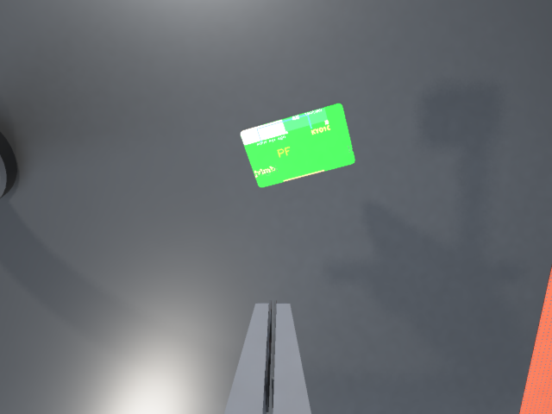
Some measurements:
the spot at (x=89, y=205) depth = 16.1 inches.
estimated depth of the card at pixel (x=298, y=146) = 14.8 inches.
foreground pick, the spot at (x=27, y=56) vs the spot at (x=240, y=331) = The spot at (x=27, y=56).
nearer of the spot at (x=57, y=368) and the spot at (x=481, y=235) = The spot at (x=481, y=235).
